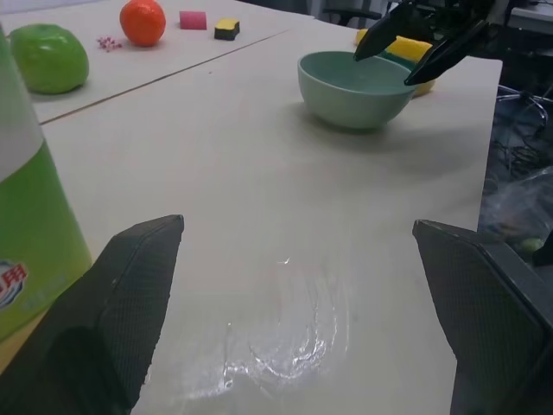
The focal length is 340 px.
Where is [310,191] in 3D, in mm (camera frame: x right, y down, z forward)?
(28, -14, 277)

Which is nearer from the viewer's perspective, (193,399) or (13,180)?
(13,180)

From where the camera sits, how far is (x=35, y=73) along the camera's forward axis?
0.339 meters

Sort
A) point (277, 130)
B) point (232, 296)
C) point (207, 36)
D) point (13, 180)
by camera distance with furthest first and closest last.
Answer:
1. point (207, 36)
2. point (277, 130)
3. point (232, 296)
4. point (13, 180)

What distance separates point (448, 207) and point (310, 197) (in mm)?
114

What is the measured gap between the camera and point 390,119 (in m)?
0.350

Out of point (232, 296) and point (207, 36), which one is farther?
point (207, 36)

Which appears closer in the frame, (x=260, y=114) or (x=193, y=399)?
(x=193, y=399)

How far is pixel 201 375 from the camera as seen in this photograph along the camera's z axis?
0.539 feet

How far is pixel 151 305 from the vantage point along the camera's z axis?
0.246 feet

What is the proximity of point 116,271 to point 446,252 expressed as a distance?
76 mm

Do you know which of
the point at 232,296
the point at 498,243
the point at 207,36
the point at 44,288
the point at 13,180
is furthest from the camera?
the point at 207,36

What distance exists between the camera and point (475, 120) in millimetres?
410

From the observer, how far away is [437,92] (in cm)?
46.9

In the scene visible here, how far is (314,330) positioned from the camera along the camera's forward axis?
187 mm

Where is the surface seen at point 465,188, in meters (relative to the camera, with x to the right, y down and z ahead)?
(0.167, -0.019, 0.299)

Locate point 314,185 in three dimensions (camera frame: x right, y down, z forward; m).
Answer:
(0.031, -0.019, 0.283)

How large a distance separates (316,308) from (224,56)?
441mm

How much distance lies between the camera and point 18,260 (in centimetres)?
10.8

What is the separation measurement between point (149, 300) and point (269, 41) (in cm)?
60.9

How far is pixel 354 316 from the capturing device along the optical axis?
195 millimetres

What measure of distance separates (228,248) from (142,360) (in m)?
0.155

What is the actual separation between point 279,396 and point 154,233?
11.8cm
